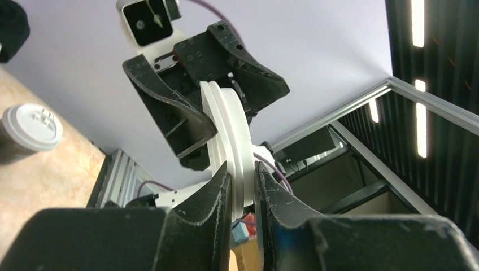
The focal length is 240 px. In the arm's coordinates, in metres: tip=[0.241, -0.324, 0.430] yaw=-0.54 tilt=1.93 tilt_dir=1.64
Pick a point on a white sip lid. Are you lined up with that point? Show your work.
White sip lid: pixel (34, 128)
Where the gripper would land if lowered vertically: below the picture
Error right in the picture ≈ -0.179 m
Error up in the picture ≈ 0.262 m
Picture right, in the arm's axes = (cos(yaw), sin(yaw)) = (cos(-0.54), sin(-0.54)) = (0.858, -0.514)
Picture up, in the arm's axes = (-sin(yaw), cos(yaw)) = (0.514, 0.858)
Move = error right * picture right + error up * picture up = -0.179 * (0.858, -0.514) + 0.262 * (0.514, 0.858) = (-0.019, 0.317) m
Goal = tip + move = (0.241, -0.324) + (-0.019, 0.317) = (0.222, -0.007) m
Distance to move = sqrt((-0.019)^2 + 0.317^2) = 0.318 m
Lined up (within 0.02 m)? 0.318 >= 0.02, so no
